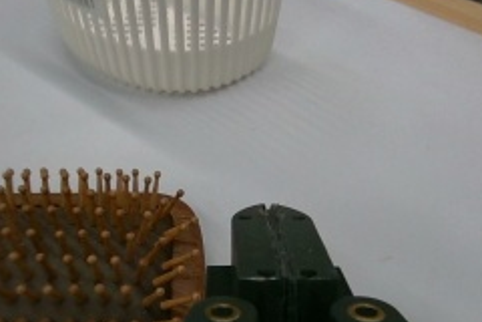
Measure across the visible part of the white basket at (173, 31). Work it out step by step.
Actual size ≈ 12.2 cm
Edges: (63, 33), (274, 33)
Size in pixels = 274 - 63 = 211 px
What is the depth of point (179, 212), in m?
0.19
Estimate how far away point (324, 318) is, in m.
0.08
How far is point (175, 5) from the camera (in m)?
0.21
